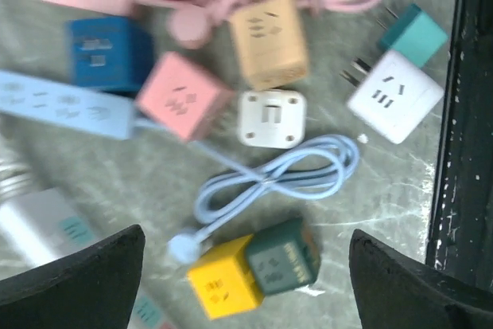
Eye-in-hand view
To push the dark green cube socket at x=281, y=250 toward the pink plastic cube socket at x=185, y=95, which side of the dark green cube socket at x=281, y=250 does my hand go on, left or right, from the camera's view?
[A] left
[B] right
[B] right
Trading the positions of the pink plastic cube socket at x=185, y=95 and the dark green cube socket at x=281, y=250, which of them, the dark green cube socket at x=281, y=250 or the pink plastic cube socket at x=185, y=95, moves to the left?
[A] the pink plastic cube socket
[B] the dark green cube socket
[B] the dark green cube socket
